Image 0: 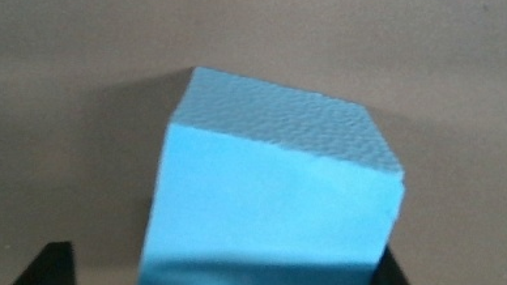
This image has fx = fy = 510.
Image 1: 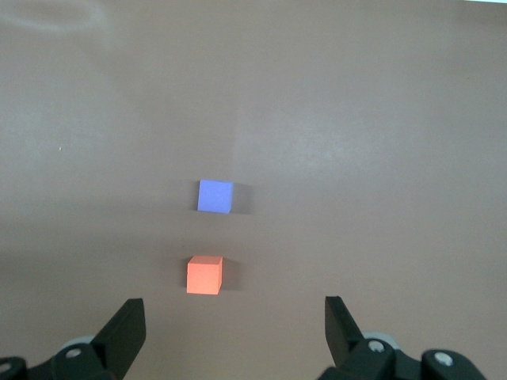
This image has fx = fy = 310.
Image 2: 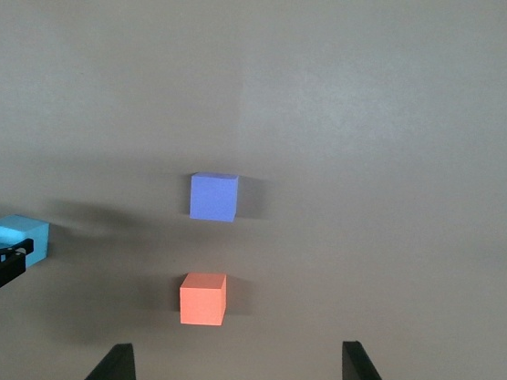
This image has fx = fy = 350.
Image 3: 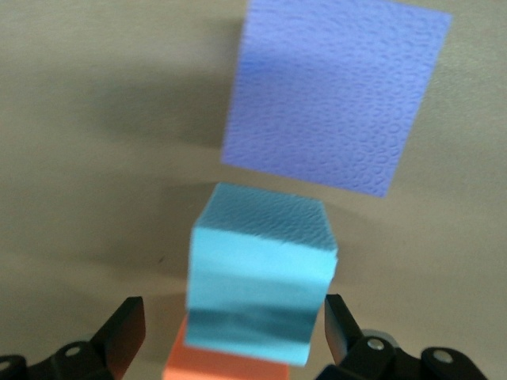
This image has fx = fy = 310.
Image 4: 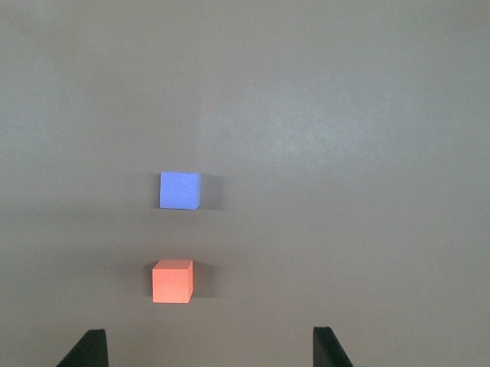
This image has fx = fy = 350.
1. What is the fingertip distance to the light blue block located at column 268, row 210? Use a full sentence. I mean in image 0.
The straight-line distance between the gripper tips and the light blue block located at column 268, row 210 is 52 millimetres.
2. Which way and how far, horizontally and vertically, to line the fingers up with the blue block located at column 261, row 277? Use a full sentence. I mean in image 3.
The end effector points straight at the blue block located at column 261, row 277 after shifting 13 millimetres to the right and 29 millimetres up.
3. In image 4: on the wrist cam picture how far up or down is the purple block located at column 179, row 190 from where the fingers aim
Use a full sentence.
The up/down offset of the purple block located at column 179, row 190 from the tool axis, in the gripper frame, is 38 millimetres up.
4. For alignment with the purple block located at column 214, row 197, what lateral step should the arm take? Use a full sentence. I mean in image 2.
The horizontal offset in the image from the tool tip to the purple block located at column 214, row 197 is 51 millimetres to the left.
